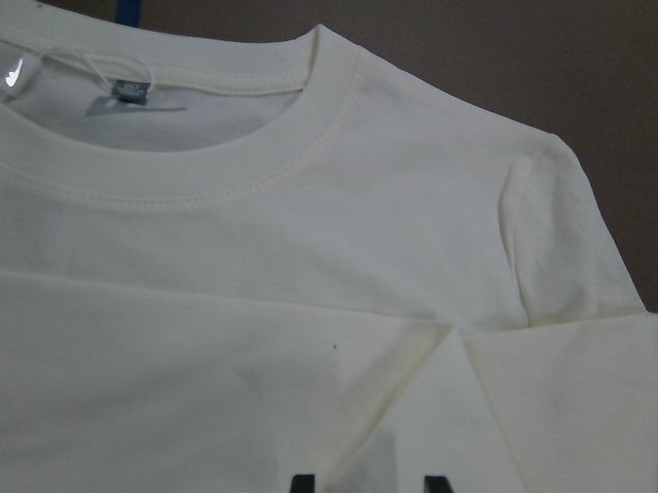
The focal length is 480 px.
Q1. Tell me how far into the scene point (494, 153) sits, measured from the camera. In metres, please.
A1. Roughly 0.258 m.

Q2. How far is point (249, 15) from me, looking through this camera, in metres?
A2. The camera is 0.239 m from point (249, 15).

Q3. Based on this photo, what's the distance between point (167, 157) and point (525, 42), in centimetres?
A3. I'd say 23.1 cm.

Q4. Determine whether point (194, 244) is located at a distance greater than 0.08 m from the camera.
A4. yes

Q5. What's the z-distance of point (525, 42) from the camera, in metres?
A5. Close to 0.295 m.

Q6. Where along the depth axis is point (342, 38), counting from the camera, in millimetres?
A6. Depth: 250 mm.

